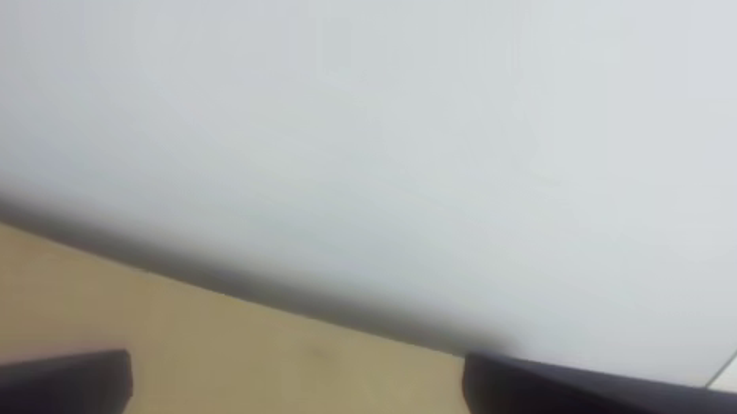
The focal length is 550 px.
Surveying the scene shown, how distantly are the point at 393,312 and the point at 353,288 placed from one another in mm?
57

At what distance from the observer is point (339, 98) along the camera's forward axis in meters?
0.488

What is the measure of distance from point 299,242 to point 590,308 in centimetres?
35.7

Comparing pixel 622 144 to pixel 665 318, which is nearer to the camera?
pixel 622 144

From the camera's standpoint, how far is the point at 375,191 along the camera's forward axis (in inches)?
21.25

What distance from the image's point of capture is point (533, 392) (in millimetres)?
85

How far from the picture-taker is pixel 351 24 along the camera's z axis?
450mm

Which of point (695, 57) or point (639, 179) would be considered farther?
point (639, 179)

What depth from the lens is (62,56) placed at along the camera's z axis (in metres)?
0.466

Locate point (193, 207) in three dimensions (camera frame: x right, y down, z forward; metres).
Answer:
(-0.186, 0.000, 0.559)

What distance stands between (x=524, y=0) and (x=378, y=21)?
0.420ft

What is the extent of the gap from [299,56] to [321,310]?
30.3 centimetres

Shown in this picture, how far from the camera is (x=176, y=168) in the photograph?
533mm

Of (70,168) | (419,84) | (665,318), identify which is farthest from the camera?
(665,318)

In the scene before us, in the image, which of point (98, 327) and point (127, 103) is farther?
point (127, 103)

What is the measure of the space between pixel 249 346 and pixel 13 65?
1.259 feet

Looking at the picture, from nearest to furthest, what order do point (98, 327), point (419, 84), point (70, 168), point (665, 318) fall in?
point (98, 327) < point (419, 84) < point (70, 168) < point (665, 318)

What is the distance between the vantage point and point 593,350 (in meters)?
0.651

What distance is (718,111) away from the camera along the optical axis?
18.49 inches

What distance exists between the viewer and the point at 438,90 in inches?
18.93

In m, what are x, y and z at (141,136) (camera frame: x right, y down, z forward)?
(-0.227, -0.073, 0.513)

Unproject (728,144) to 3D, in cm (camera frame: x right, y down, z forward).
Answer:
(38.8, -6.9, 48.7)

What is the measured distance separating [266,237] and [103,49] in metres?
0.261
